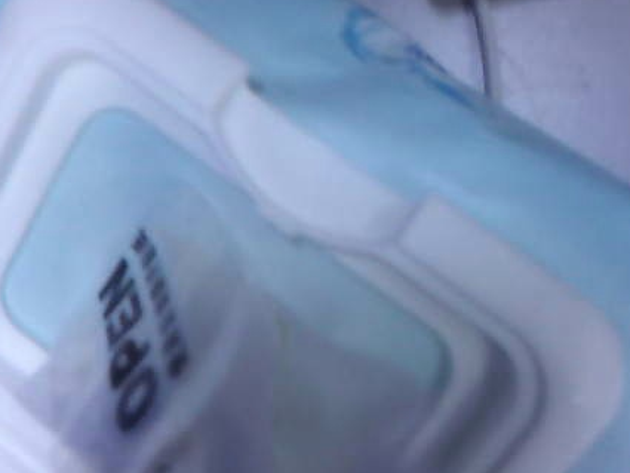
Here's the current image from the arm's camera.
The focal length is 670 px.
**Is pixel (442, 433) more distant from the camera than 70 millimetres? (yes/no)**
yes

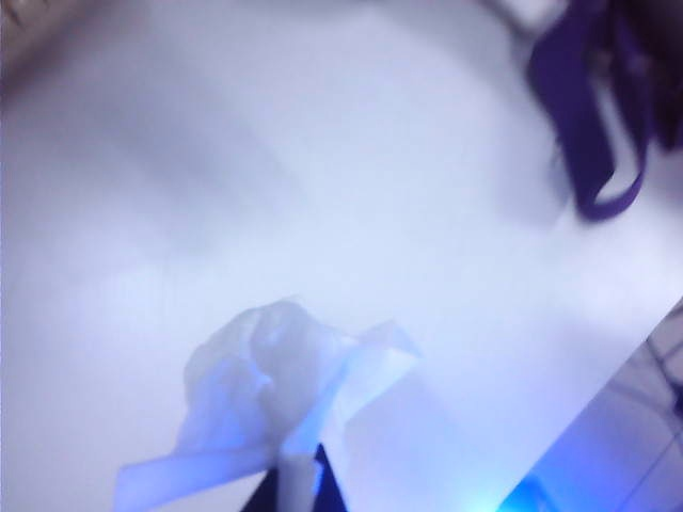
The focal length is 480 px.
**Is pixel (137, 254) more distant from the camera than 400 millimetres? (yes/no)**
no

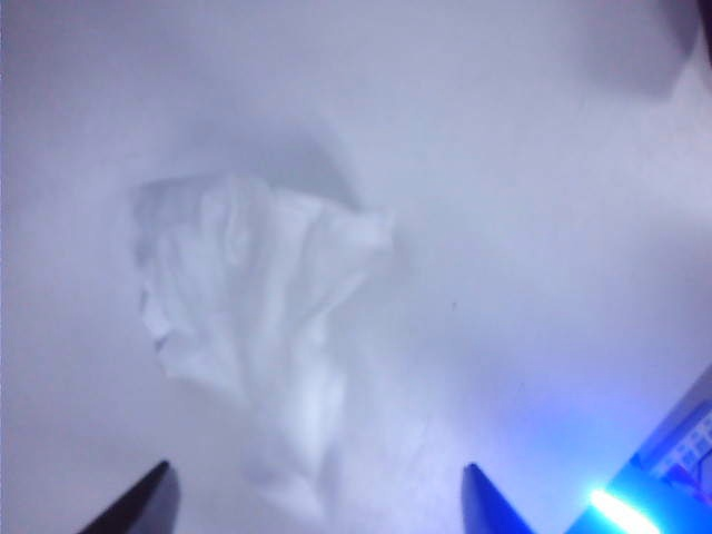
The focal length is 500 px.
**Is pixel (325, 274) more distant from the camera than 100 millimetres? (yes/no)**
yes

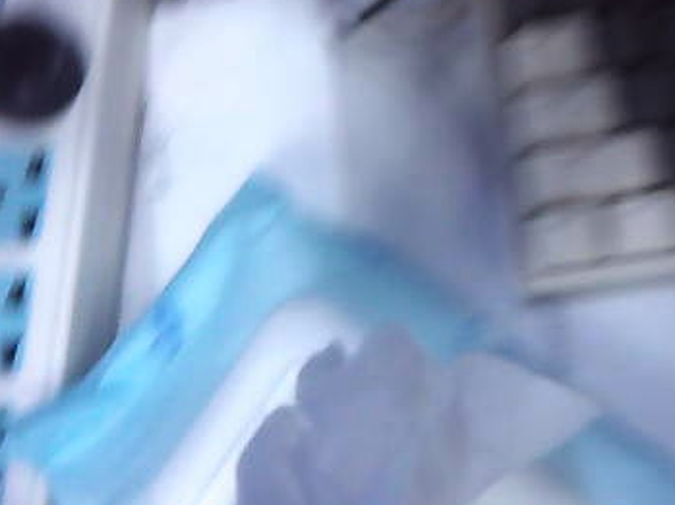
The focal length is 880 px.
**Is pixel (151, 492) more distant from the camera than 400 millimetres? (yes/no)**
no

